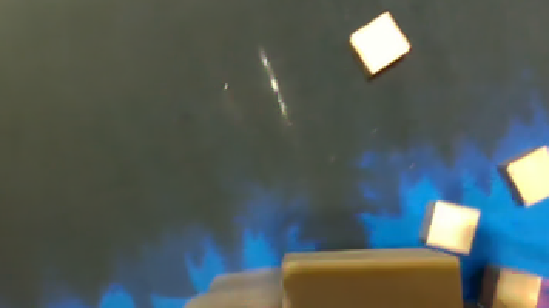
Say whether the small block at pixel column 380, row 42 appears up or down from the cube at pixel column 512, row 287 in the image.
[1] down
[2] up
[2] up
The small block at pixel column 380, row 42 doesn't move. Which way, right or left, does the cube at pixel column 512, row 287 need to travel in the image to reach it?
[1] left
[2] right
[1] left
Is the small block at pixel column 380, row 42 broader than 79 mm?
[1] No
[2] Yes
[1] No
